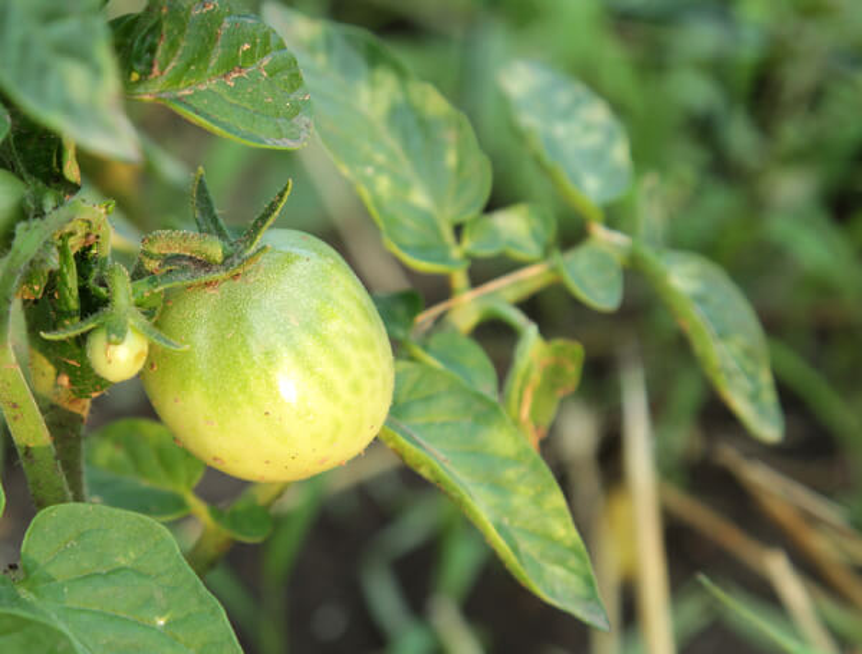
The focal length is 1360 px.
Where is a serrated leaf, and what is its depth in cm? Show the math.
Position in the image: (493, 482)
Edge pixels: (395, 367), (605, 625)
Apparent span = sqrt((605 - 395)^2 + (625 - 367)^2) = 333 px
Actual span ≈ 7.8 cm
Distance = focal length * actual span / apparent span = 1360 * 7.8 / 333 = 31.9 cm
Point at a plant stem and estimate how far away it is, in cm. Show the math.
Position in the image: (515, 283)
Edge pixels: (414, 327), (629, 237)
Apparent span = sqrt((629 - 414)^2 + (327 - 237)^2) = 233 px
Actual span ≈ 6.7 cm
Distance = focal length * actual span / apparent span = 1360 * 6.7 / 233 = 39.1 cm
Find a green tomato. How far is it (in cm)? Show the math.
Position in the image: (273, 365)
Edge pixels: (175, 434), (368, 296)
Apparent span = sqrt((368 - 175)^2 + (434 - 296)^2) = 237 px
Actual span ≈ 5.0 cm
Distance = focal length * actual span / apparent span = 1360 * 5.0 / 237 = 28.7 cm
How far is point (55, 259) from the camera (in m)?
0.267
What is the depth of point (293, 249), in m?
0.294
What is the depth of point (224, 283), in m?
0.287
